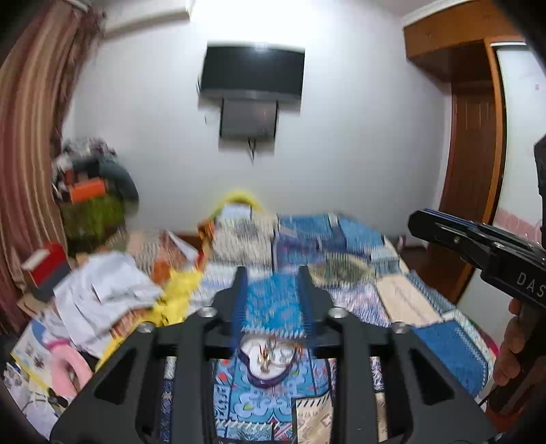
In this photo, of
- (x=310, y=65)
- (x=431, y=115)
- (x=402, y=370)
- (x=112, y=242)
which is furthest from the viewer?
(x=431, y=115)

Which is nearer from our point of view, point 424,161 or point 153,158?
point 153,158

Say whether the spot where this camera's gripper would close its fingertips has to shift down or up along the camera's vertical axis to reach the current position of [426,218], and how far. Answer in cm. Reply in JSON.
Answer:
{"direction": "up", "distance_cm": 3.6}

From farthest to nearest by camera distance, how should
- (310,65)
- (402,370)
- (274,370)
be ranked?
1. (310,65)
2. (274,370)
3. (402,370)

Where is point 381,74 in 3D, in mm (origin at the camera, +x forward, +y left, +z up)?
(1338, -943, 1286)

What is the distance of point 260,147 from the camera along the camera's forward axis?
1.479 m

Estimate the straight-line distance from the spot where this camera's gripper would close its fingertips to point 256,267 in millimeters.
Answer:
567

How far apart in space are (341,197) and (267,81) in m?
1.094

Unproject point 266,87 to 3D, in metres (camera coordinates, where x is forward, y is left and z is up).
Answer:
(1.263, 0.051, 0.932)

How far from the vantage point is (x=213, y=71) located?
1.168 meters

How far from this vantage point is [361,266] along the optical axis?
2.169ft

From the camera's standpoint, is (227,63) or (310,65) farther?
(310,65)

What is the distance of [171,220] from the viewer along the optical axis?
1583 millimetres

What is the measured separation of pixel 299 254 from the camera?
80.1 centimetres

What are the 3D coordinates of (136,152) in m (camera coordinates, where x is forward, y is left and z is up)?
(1.339, 1.089, 0.536)

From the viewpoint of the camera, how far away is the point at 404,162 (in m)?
1.648

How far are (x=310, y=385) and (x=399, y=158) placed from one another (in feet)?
6.381

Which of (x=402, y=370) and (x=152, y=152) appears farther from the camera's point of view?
(x=152, y=152)

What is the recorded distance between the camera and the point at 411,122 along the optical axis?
1516 mm

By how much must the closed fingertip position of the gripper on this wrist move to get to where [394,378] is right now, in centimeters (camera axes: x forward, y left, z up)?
(-8.0, -4.4, -2.2)

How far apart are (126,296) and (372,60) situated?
226.2 centimetres

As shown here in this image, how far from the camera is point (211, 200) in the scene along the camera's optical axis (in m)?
1.572

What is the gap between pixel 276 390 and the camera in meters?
0.251

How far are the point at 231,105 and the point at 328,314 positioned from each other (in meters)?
1.490

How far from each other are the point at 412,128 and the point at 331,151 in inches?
36.13

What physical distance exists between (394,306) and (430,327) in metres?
0.114

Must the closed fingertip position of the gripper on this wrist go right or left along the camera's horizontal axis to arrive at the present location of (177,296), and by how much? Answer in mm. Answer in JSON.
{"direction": "left", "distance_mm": 264}
